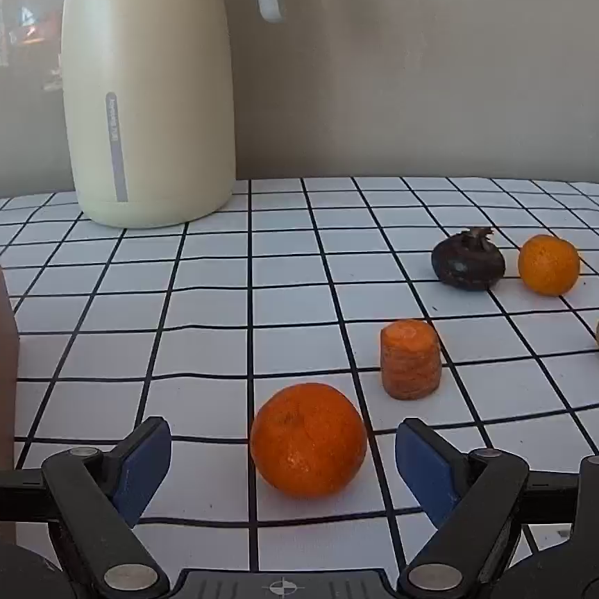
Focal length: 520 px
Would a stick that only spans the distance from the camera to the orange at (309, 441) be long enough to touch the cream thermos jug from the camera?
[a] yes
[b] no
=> [b]
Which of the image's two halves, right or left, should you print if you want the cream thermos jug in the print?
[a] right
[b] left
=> [b]
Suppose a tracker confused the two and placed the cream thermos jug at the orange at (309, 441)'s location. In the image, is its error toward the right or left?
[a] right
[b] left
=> [a]
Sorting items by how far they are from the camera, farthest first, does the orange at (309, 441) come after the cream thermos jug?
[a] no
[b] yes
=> [b]
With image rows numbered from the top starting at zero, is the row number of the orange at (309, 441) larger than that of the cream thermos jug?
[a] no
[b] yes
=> [b]
